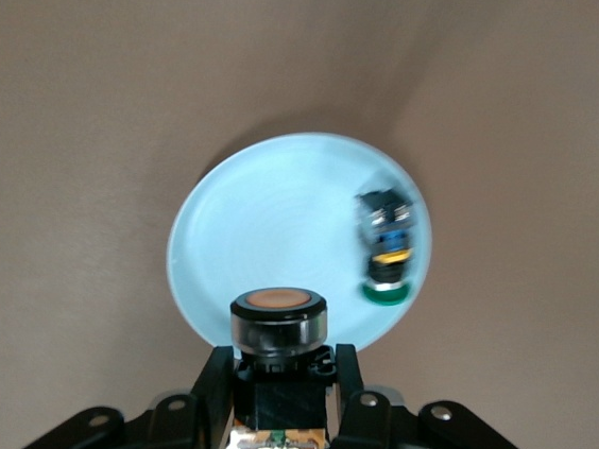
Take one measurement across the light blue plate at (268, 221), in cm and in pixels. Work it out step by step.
Actual size ≈ 18.2 cm
Opposite edges: (170, 237), (431, 243)
Size in the image = √((431 - 170)² + (243 - 237)²) = 261 px
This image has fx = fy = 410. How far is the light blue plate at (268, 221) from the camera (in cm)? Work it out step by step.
Depth = focal length · actual size / size in the image = 410 · 18.2 / 261 = 28.6 cm
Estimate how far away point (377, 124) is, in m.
0.280
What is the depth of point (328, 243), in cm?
30.3
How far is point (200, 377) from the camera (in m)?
0.135
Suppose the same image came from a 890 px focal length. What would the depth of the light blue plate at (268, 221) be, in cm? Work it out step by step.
Depth = focal length · actual size / size in the image = 890 · 18.2 / 261 = 62.1 cm
